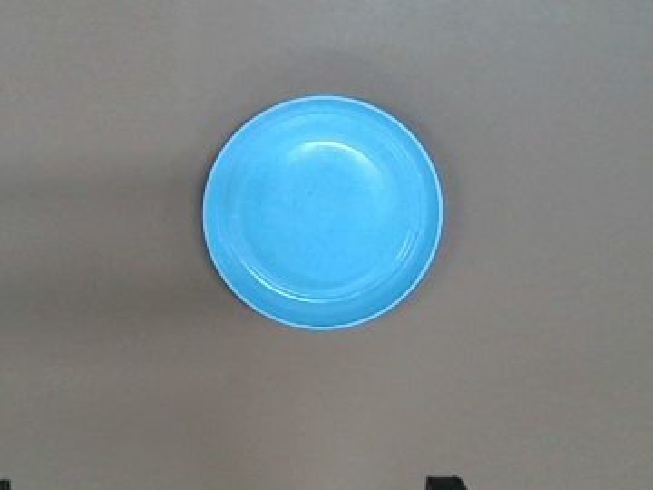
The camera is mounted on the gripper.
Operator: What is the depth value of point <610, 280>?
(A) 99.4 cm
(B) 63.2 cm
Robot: (B) 63.2 cm
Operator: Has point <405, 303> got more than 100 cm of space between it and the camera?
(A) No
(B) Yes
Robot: (A) No
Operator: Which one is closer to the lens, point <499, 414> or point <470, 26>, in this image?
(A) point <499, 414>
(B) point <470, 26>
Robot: (B) point <470, 26>
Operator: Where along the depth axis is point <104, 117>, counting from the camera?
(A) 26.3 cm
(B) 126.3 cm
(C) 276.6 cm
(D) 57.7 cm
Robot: (D) 57.7 cm
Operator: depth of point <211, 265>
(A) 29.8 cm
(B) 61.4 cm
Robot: (B) 61.4 cm
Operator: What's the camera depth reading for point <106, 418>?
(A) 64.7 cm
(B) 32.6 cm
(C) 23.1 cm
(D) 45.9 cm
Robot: (A) 64.7 cm
